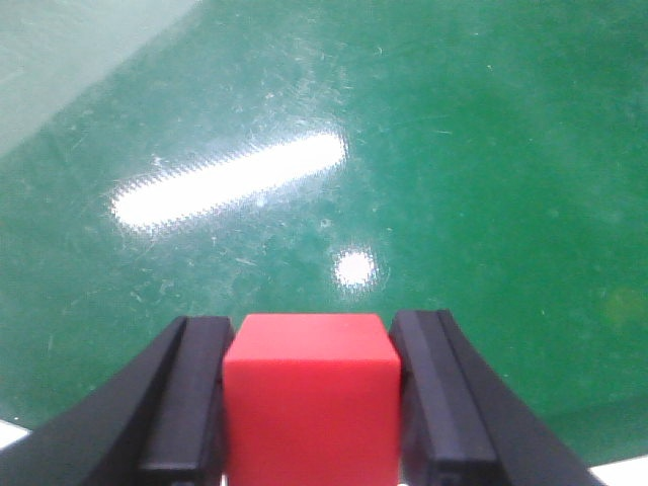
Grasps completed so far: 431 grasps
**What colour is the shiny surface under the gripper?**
The shiny surface is green.

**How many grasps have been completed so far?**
431 grasps.

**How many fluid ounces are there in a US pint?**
There are 16 US fluid ounces in a US pint.

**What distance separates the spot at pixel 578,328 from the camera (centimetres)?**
33.4 cm

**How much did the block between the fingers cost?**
I can't tell its price from a photo.

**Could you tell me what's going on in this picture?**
A red block sits between two dark gripper fingers above a shiny green surface that reflects bright lights.

